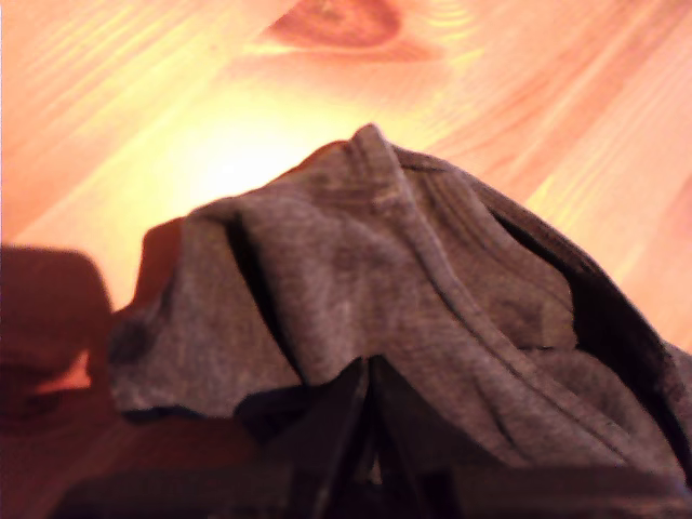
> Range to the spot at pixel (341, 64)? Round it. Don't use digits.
fourteen centimetres
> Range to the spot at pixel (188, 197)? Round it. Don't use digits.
thirteen centimetres
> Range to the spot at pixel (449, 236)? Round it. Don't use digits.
fifteen centimetres
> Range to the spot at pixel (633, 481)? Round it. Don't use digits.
five centimetres
